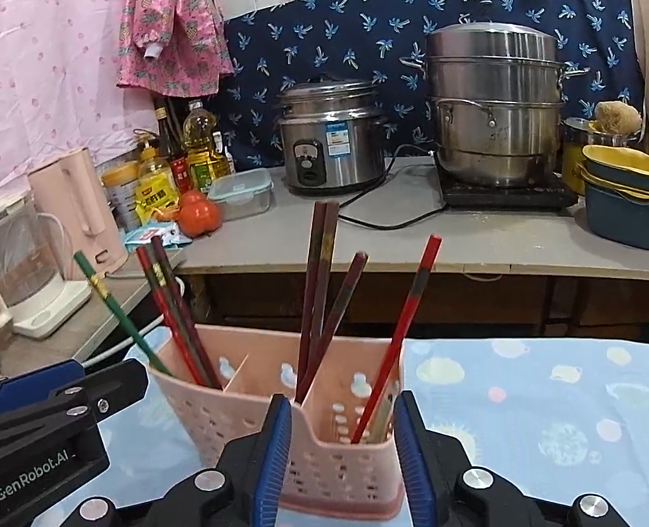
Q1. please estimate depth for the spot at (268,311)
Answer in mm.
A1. 857 mm

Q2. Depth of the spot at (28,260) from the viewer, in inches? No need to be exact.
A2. 20 in

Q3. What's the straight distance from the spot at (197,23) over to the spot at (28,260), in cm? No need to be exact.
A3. 80 cm

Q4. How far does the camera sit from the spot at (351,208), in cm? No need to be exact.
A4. 82 cm

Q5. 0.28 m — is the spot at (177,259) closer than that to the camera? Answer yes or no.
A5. no

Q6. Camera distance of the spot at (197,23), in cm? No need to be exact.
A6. 92 cm

